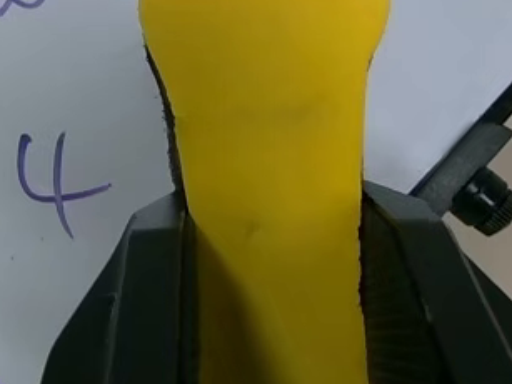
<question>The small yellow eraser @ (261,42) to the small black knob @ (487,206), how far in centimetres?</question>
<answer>9 cm.</answer>
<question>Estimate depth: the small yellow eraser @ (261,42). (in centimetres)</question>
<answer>9 cm.</answer>
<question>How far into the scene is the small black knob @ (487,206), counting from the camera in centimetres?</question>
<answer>15 cm.</answer>
